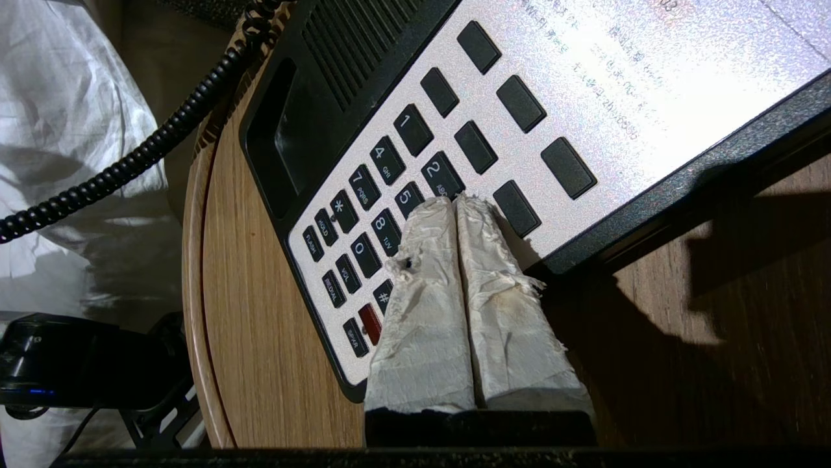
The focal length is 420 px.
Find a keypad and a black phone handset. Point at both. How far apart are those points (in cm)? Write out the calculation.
Keypad: pixel (361, 247), depth ≈ 16.6 cm
Black phone handset: pixel (226, 75), depth ≈ 26.8 cm
Difference across the image ≈ 15.0 cm
Depth difference = 26.8 - 16.6 = 10.2 cm
Straight-line distance = sqrt(difference across the image^2 + depth difference^2) = sqrt(15.0^2 + 10.2^2) = 18.1 cm
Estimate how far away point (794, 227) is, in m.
0.11
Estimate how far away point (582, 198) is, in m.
0.11
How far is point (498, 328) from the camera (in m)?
0.08
